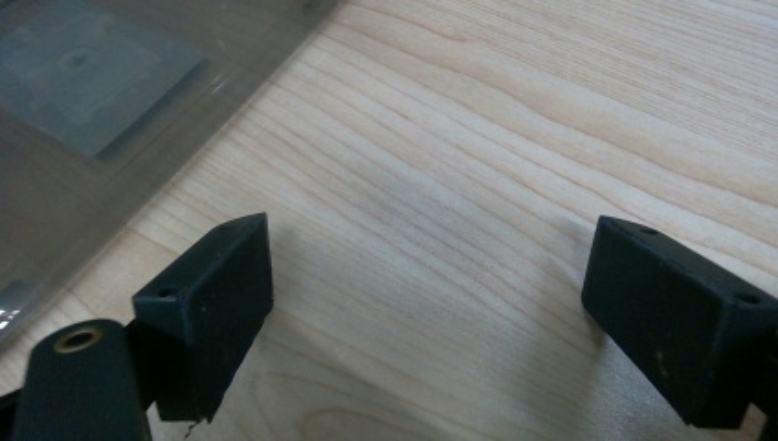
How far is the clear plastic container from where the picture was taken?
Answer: Roughly 13 centimeters.
